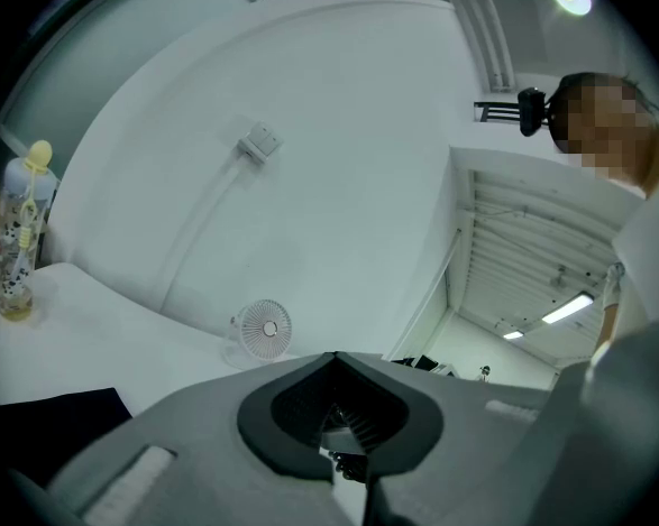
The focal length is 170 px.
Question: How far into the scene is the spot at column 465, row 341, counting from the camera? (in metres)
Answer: Depth: 4.105 m.

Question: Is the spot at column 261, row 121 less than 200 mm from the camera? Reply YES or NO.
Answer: NO

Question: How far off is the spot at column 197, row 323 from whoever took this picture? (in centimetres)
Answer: Roughly 42.5 cm.

